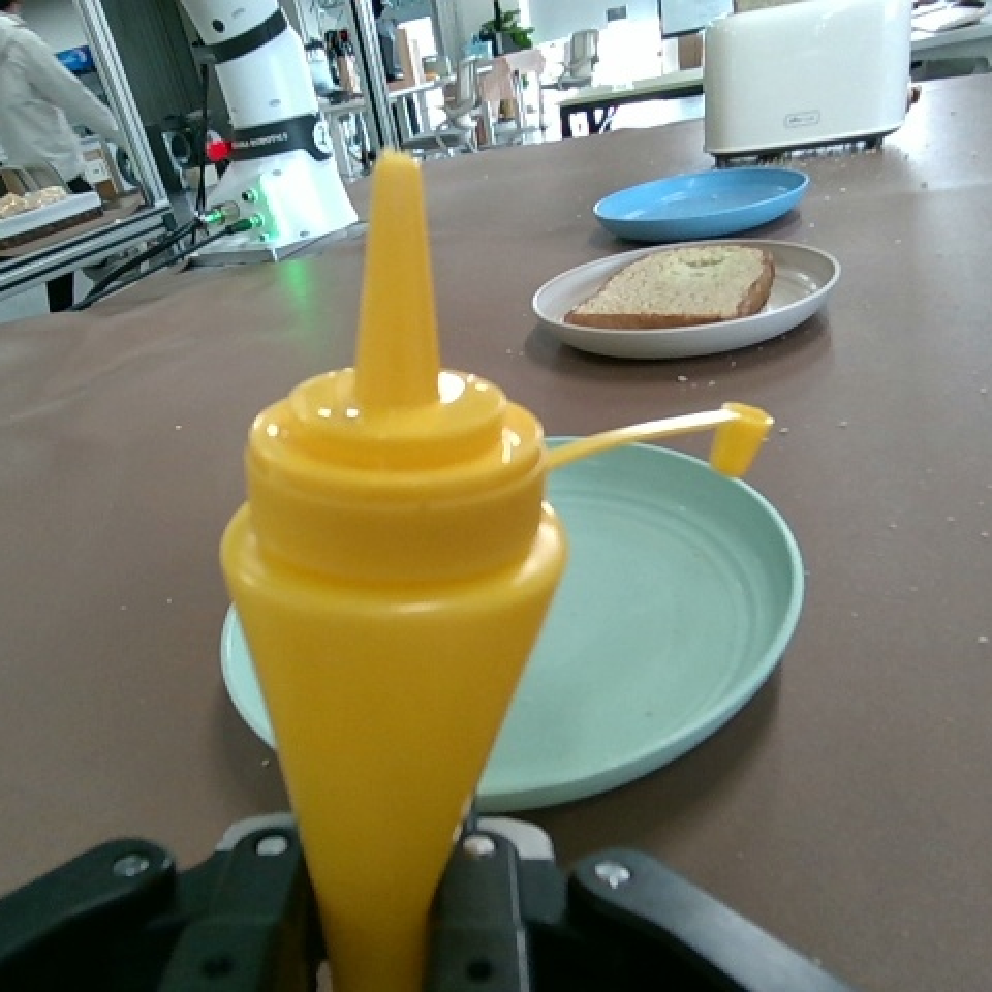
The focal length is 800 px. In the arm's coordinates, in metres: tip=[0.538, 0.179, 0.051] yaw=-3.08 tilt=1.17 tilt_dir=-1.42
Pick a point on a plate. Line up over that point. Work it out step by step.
Plate: pixel (672, 618)
Spot straight below the gripper: (463, 950)
Offset right in the image ≈ 0.074 m
Offset up in the image ≈ 0.103 m
Image right, in the arm's axes = (cos(yaw), sin(yaw)) = (cos(-3.08), sin(-3.08)) = (-0.998, -0.062)
Image up, in the arm's axes = (-sin(yaw), cos(yaw)) = (0.062, -0.998)
Move = offset right · image right + offset up · image up = 0.074 · (-0.998, -0.062) + 0.103 · (0.062, -0.998) = (-0.067, -0.107) m
New position = tip + move = (0.538, 0.179) + (-0.067, -0.107) = (0.471, 0.072) m
Length of the move = √((-0.067)² + (-0.107)²) = 0.126 m
Lined up already (within 0.02 m)? 0.126 ≥ 0.02, so no
